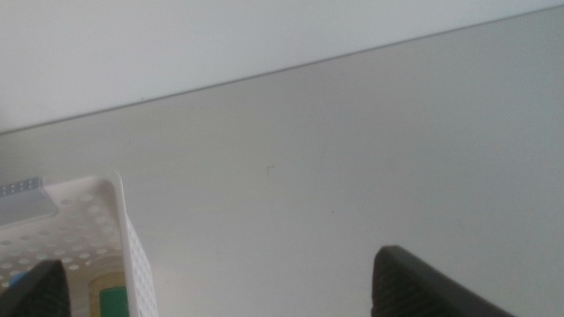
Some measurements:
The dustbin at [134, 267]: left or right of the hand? left
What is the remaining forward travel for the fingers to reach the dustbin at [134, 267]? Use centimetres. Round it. 18 centimetres
